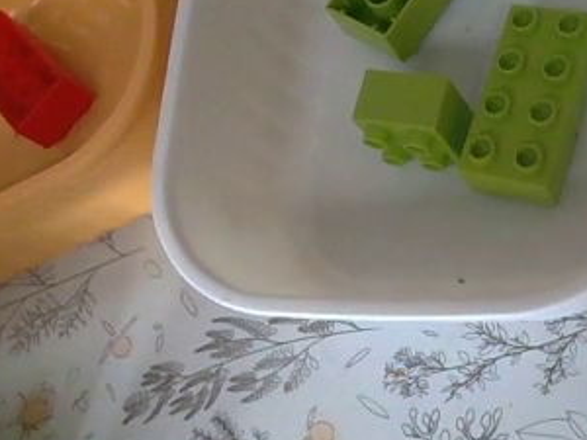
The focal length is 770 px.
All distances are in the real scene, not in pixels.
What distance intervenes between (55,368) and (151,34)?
0.150 m

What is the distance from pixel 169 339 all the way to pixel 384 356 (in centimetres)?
9.3

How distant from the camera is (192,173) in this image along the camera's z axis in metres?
0.262

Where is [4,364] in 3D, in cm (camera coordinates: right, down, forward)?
(-12.4, 6.4, 35.3)

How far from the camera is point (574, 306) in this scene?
18.3cm

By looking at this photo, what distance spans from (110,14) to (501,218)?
8.62 inches

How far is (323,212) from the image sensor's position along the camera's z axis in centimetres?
29.5

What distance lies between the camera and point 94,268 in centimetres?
34.5

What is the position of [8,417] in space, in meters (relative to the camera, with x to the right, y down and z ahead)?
(-0.119, 0.085, 0.342)

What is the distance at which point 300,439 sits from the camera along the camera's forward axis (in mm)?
273

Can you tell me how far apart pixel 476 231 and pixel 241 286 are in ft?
0.279

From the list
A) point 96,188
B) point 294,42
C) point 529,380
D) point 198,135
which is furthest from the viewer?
point 294,42

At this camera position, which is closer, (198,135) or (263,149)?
(198,135)

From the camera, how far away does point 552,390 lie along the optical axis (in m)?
0.235

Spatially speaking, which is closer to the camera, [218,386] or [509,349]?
[509,349]

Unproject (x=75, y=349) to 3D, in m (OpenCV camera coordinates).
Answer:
(-0.090, 0.055, 0.336)

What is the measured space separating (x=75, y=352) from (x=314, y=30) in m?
0.167

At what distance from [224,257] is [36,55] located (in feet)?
0.541

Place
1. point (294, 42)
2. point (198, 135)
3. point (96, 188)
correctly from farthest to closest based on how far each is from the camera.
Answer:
point (294, 42) > point (96, 188) > point (198, 135)

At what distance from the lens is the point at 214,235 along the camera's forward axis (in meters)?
0.257

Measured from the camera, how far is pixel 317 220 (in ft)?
0.968

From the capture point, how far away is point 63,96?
1.173ft

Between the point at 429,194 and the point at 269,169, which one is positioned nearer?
the point at 429,194
